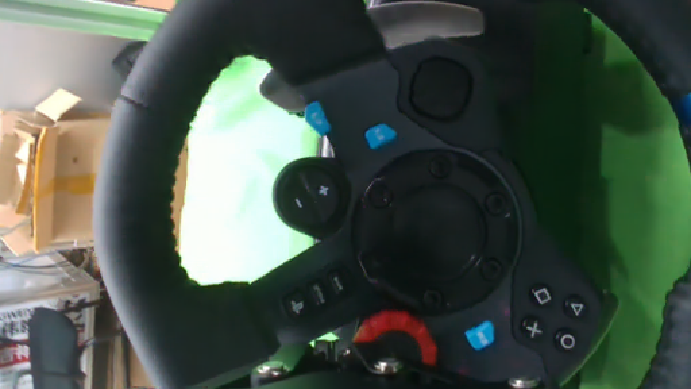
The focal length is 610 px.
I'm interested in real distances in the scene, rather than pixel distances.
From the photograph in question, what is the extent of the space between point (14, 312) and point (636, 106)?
8.698 feet

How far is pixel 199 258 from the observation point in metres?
0.702

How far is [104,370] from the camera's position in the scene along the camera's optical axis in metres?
2.704

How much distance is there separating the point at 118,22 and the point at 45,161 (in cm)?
114.4

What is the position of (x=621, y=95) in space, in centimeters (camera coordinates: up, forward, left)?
(5.8, 35.5, -16.0)

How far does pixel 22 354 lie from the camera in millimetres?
2528

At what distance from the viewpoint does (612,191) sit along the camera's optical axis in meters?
0.364

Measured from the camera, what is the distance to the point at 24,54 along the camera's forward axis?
5.371 ft

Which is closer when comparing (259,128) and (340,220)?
(340,220)

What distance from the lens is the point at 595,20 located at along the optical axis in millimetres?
363

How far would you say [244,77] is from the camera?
625 mm

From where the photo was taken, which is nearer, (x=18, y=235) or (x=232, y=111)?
(x=232, y=111)

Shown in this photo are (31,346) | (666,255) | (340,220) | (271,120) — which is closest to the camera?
(340,220)

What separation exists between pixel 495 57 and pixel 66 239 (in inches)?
64.07

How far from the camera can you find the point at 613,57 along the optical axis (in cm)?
35.7

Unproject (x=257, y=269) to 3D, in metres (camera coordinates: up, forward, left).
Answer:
(-0.077, 0.624, 0.090)

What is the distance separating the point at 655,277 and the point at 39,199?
5.177 ft

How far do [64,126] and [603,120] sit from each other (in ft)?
5.024

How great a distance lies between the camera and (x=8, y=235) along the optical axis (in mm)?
1663

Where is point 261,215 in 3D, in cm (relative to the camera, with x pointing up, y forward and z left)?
(-2.1, 61.4, 8.5)

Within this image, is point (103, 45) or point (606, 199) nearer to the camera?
point (606, 199)

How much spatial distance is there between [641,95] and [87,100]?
1.714m

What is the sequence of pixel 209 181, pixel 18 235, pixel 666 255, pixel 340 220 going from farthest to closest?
pixel 18 235 → pixel 209 181 → pixel 666 255 → pixel 340 220
